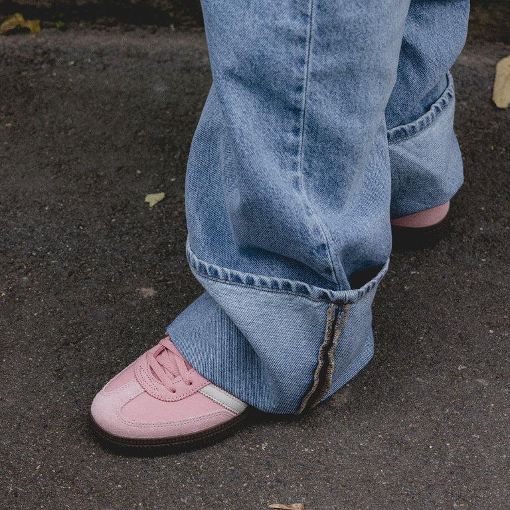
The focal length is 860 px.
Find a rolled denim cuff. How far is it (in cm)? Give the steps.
Pixel: (275, 336)
Edge pixels: (169, 326), (372, 348)
Size in the image = sqrt((372 - 169)^2 + (348 - 326)^2) = 204 px
True size ≈ 21.3 cm
Distance from the camera = focal length * true size / size in the image = 860 * 21.3 / 204 = 89.8 cm
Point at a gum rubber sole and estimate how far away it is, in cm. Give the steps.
Pixel: (167, 441)
Edge pixels: (101, 443), (247, 416)
Size in the image = sqrt((247 - 101)^2 + (443 - 416)^2) = 148 px
True size ≈ 16.0 cm
Distance from the camera = focal length * true size / size in the image = 860 * 16.0 / 148 = 93.0 cm
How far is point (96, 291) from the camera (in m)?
1.11
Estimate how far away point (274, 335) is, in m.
0.88
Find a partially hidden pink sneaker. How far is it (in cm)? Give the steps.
Pixel: (163, 405)
Edge pixels: (91, 405), (247, 405)
Size in the image = 247 - 91 = 156 px
True size ≈ 16.8 cm
Distance from the camera = focal length * true size / size in the image = 860 * 16.8 / 156 = 92.6 cm
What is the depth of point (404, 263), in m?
1.15
